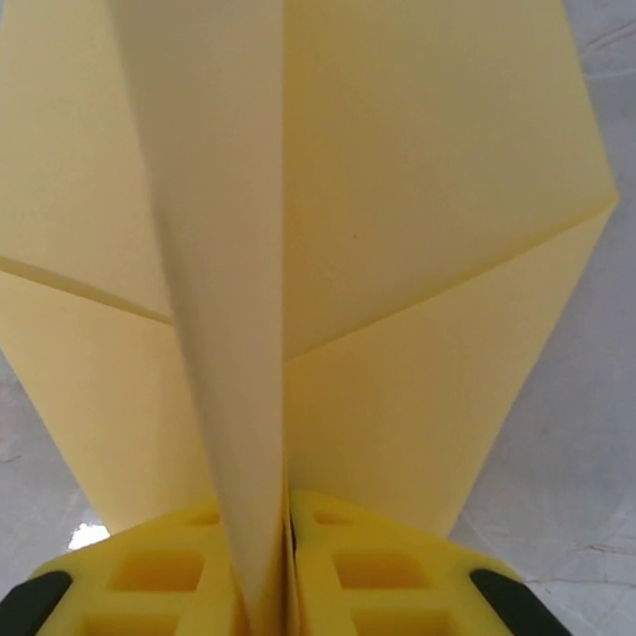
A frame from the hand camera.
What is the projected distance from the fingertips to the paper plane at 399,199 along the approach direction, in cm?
1.6cm ahead.
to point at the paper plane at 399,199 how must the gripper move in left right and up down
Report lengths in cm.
The move is 2.1cm to the right and 5.3cm up.
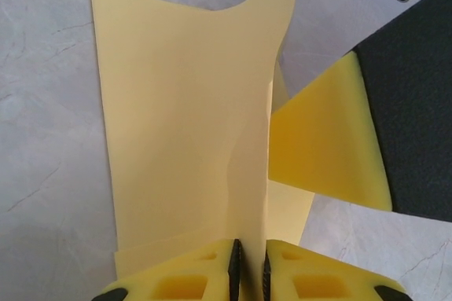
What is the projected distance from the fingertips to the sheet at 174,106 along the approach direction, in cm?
4.9cm ahead.
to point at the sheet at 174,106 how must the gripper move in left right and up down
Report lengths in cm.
The move is 3.0cm to the left and 3.0cm up.
